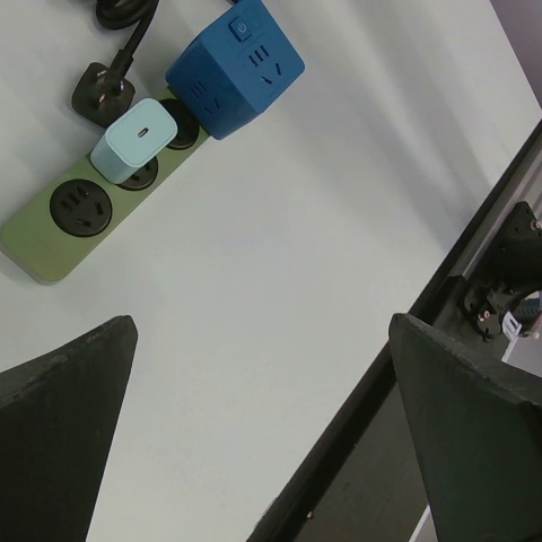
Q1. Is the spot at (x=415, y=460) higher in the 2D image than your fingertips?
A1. no

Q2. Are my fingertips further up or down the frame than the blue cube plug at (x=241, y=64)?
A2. down

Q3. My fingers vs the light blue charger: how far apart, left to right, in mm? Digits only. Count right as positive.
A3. -68

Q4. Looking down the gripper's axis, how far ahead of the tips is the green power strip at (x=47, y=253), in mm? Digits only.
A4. 98

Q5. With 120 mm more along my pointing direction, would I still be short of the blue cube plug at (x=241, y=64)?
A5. yes

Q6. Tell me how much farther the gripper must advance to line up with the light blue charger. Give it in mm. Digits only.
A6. 148

